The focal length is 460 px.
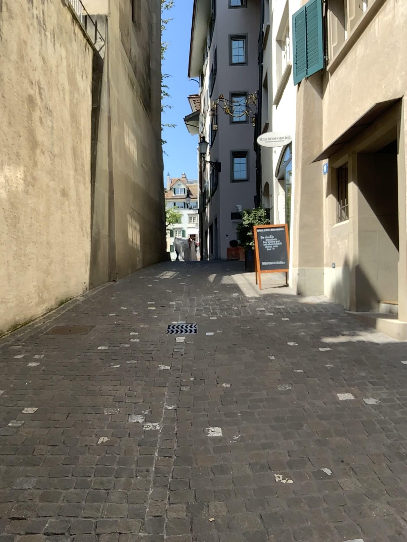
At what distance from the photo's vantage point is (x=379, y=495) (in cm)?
216

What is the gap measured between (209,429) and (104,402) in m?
0.85

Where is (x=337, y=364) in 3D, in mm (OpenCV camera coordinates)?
(1145, 819, 3938)

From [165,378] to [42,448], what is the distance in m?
1.29

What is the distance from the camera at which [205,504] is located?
2154 millimetres

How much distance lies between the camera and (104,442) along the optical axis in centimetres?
269

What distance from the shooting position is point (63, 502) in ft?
7.05

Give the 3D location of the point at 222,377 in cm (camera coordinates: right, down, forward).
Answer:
(15, 89, 377)

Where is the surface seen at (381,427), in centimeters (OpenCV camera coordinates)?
(109, 97, 281)

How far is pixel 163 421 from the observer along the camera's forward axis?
299 cm

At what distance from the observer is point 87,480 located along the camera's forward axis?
2314mm

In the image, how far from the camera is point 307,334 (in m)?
4.89

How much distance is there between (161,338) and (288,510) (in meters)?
2.95

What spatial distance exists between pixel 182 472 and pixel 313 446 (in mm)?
772

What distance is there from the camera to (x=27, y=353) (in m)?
4.32

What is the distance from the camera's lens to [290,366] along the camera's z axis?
396 cm
